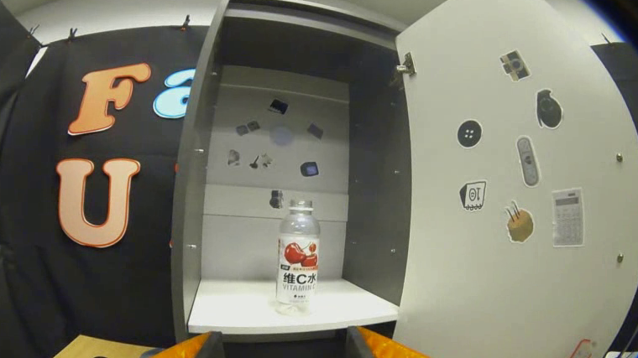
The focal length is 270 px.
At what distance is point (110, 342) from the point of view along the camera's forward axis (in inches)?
20.47

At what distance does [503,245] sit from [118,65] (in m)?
1.201

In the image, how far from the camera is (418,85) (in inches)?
17.67

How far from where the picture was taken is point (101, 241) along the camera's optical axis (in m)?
0.611

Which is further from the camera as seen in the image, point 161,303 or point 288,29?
point 161,303

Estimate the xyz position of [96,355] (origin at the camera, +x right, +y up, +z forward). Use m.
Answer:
(-0.649, -0.581, 0.416)

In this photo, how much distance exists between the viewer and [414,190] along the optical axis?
1.482 feet

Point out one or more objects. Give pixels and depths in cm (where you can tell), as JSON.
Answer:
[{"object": "white shelf", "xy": [249, 309], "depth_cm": 38.4}, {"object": "cabinet door", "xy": [522, 184]}]

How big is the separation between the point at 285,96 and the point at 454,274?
0.637 meters

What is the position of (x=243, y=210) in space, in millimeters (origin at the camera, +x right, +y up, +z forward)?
(-183, -86, 626)

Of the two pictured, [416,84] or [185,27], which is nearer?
[416,84]

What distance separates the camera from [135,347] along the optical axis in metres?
0.547

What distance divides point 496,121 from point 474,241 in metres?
0.180

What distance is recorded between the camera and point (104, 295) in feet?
1.899

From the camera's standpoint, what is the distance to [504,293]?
24.4 cm

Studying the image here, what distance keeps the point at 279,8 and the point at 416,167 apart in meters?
0.428

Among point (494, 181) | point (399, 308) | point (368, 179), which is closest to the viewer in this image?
point (494, 181)

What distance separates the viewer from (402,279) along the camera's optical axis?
0.440m
